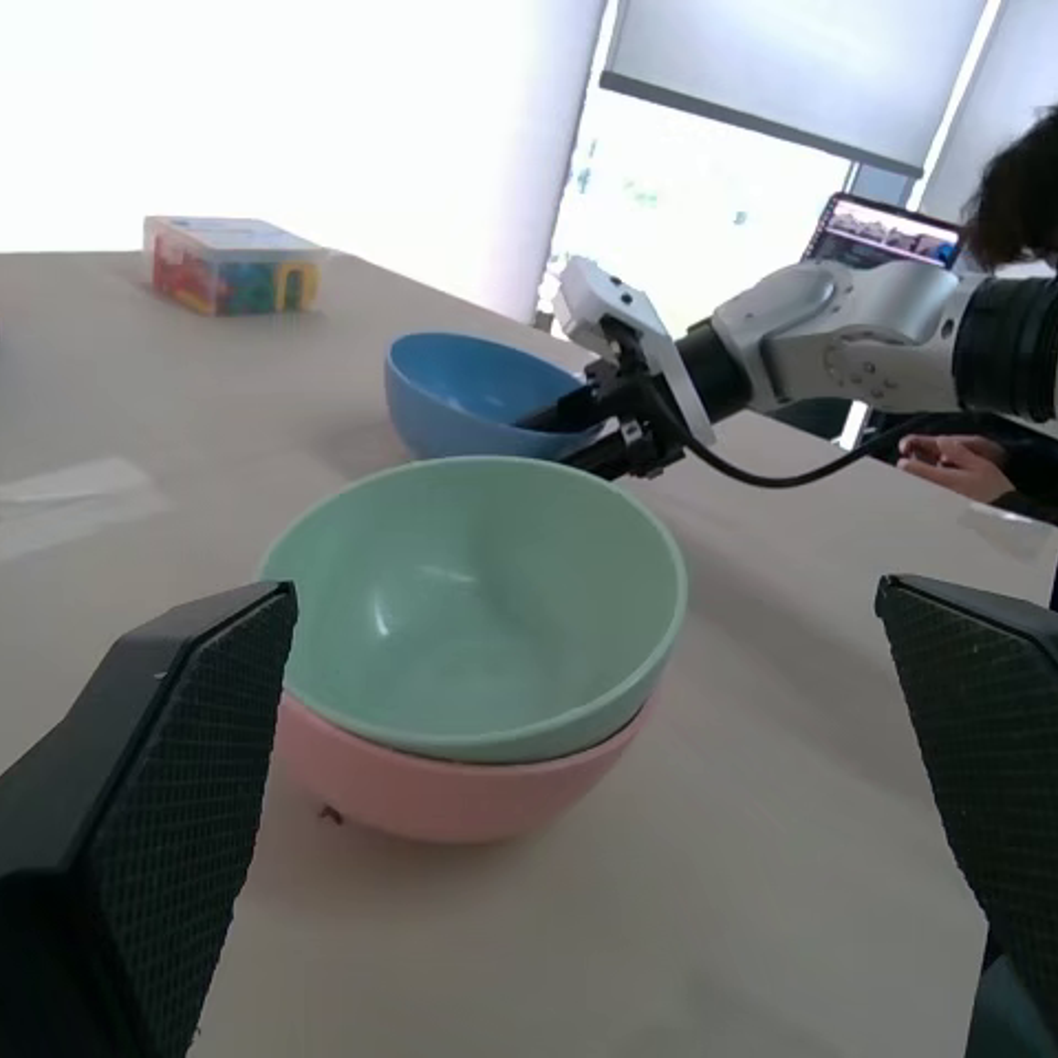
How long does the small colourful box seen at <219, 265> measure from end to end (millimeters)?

around 138 millimetres

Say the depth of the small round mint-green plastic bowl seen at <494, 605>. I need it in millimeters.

around 318 millimetres

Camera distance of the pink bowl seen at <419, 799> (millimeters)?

around 220 millimetres

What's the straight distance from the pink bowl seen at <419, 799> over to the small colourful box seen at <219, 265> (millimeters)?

around 566 millimetres

